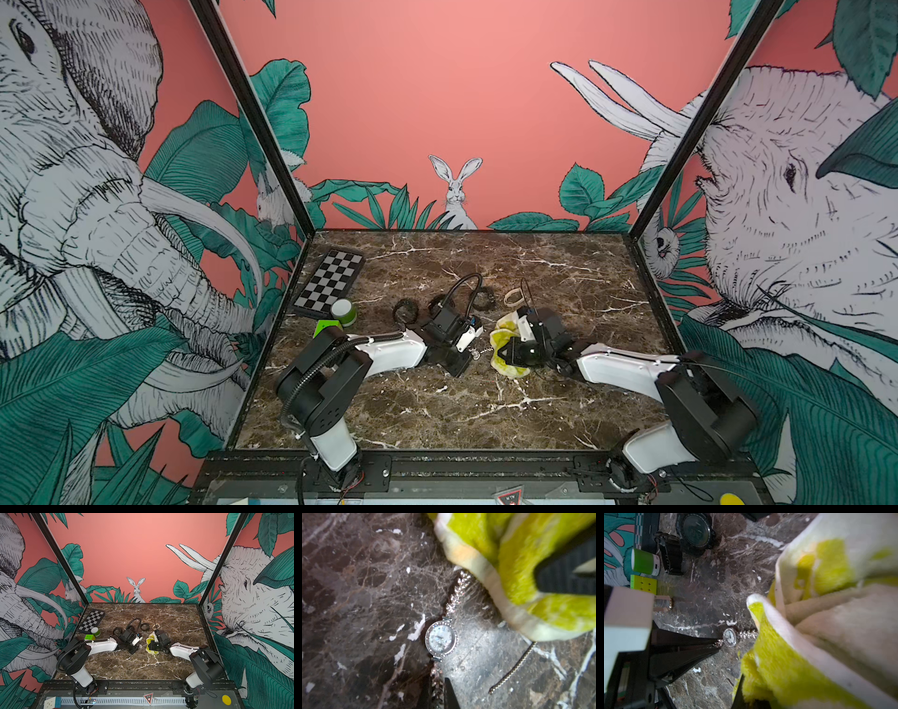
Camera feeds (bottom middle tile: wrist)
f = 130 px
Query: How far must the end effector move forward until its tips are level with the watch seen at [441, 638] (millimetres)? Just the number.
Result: 18
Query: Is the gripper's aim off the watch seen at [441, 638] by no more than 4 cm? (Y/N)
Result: Y
